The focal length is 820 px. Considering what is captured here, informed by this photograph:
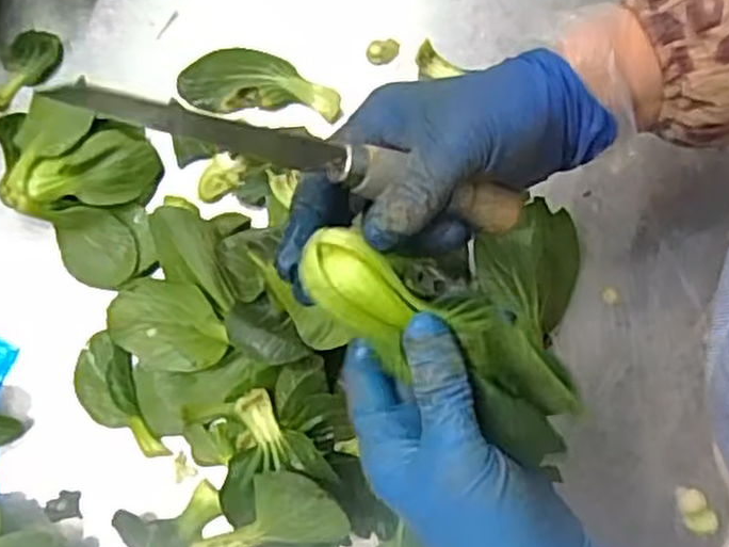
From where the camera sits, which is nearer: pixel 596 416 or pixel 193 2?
pixel 596 416

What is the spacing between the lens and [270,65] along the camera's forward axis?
518mm

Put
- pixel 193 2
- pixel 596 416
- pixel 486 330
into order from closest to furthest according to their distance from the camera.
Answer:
1. pixel 486 330
2. pixel 596 416
3. pixel 193 2

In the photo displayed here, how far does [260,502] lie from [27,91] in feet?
0.986

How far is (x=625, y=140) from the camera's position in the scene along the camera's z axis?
0.358 m

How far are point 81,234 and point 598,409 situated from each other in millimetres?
325

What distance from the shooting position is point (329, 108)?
1.699 feet

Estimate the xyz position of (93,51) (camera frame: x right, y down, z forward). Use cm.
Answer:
(-17.4, -14.2, 52.9)

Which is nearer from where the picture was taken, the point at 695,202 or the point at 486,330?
the point at 486,330

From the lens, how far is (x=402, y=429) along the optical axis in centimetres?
31.4

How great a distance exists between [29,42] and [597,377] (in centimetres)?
41.2

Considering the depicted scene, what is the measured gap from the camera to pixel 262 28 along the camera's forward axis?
20.78 inches

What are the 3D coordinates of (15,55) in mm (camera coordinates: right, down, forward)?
(-223, -138, 526)

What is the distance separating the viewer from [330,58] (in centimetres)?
52.0

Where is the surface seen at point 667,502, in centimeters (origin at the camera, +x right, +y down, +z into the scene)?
(17.3, 13.1, 45.9)

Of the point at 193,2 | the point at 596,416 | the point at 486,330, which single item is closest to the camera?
the point at 486,330

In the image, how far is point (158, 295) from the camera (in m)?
0.478

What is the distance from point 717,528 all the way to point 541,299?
15.9cm

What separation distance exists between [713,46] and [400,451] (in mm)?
212

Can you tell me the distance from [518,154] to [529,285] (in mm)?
140

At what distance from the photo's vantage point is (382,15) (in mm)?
531

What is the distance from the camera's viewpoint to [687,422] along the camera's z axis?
468 millimetres
